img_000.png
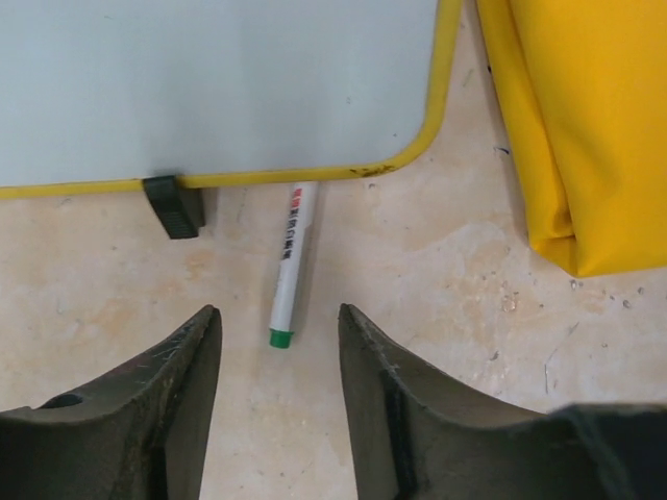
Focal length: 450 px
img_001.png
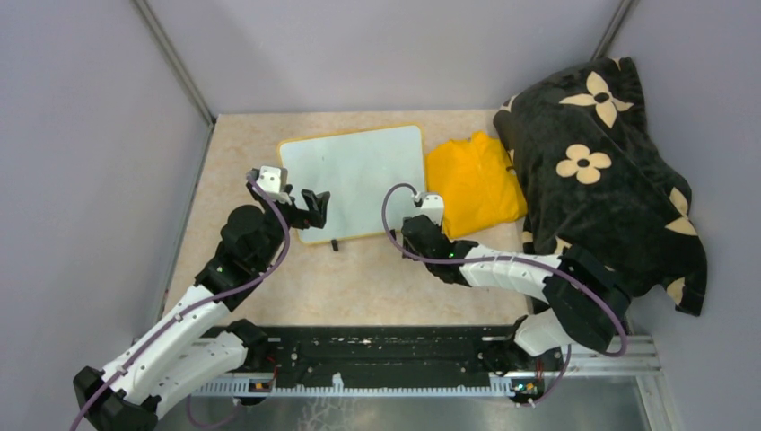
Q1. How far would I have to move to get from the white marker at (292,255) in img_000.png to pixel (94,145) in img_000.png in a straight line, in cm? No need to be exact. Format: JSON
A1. {"result_cm": 9}

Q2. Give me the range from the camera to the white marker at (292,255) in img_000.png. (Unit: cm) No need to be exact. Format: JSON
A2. {"result_cm": 19}

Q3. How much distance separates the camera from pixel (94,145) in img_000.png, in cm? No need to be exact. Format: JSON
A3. {"result_cm": 16}

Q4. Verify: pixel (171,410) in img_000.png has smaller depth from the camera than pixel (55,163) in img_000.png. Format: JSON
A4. {"result": true}

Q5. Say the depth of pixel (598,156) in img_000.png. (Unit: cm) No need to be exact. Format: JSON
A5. {"result_cm": 16}

